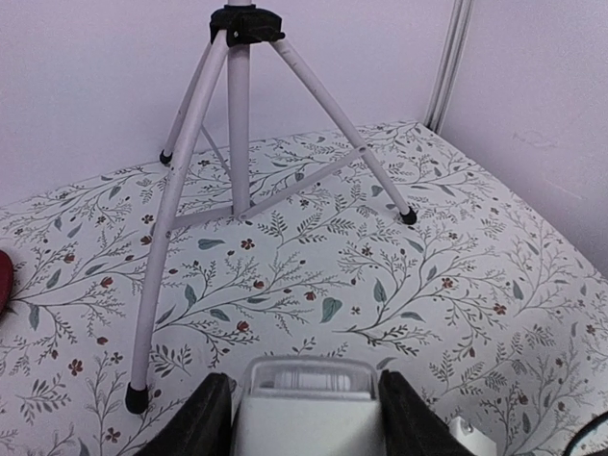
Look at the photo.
the metronome seen at [303, 423]/pixel [74, 295] closer to camera: metronome seen at [303, 423]
pixel [571, 131]/pixel [179, 12] closer to camera: pixel [179, 12]
pixel [312, 443]/pixel [271, 224] closer to camera: pixel [312, 443]
